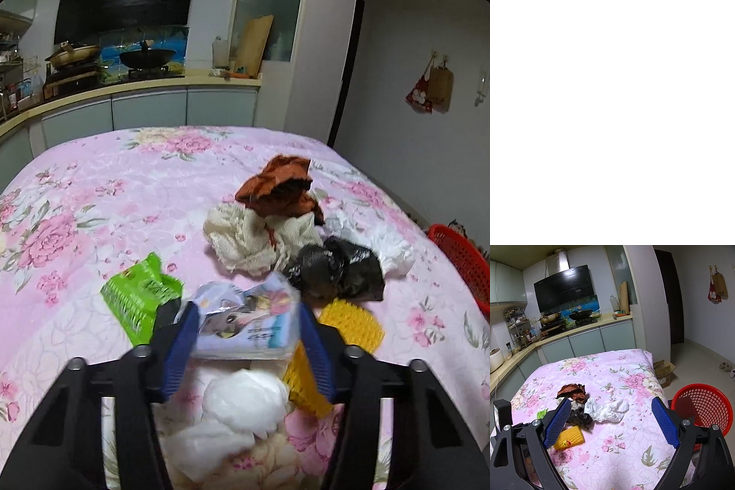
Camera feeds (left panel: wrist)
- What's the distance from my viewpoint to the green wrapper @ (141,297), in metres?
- 0.123 metres.
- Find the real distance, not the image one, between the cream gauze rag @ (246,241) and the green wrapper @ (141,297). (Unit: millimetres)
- 81 millimetres.
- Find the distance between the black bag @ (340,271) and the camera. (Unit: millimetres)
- 142 millimetres.
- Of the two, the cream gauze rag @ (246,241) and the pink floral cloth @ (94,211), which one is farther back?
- The pink floral cloth.
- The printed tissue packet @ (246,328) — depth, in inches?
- 4.5 inches.
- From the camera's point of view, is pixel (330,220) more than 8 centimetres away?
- Yes.
